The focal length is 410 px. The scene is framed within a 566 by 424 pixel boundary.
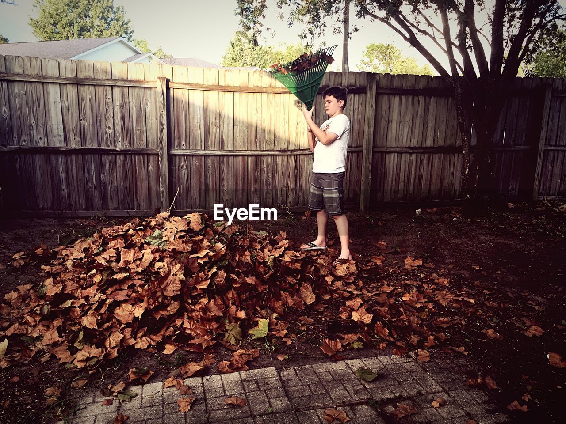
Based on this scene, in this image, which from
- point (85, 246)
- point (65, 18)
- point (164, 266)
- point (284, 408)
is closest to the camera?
point (284, 408)

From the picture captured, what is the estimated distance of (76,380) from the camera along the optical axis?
2758 millimetres

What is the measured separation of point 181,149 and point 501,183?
239 inches

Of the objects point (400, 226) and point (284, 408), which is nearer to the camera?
point (284, 408)

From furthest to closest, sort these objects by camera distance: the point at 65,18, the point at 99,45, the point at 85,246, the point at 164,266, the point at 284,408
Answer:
the point at 65,18 → the point at 99,45 → the point at 85,246 → the point at 164,266 → the point at 284,408

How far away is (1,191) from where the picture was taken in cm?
605

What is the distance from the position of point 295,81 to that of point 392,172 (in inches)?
139

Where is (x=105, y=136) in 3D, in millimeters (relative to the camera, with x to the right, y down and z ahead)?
(-2725, -1160, 6266)

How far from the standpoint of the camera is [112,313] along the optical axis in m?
3.37

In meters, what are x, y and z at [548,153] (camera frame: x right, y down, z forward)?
(5.25, -1.17, 8.07)

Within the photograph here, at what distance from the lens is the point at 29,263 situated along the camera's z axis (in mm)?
4699

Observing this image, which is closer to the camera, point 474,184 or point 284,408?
point 284,408

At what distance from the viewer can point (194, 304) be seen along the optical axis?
3520mm

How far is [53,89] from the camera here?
19.7ft

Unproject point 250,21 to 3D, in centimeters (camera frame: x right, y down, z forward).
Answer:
(-73, -435, 930)

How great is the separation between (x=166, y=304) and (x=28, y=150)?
4.19 meters

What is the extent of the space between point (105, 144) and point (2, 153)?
1.44 metres

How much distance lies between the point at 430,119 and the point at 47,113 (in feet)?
20.8

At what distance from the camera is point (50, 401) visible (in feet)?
8.22

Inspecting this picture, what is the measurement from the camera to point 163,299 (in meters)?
3.43

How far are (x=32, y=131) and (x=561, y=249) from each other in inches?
299

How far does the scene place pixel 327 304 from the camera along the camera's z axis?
4008 millimetres

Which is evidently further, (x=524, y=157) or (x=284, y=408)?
(x=524, y=157)
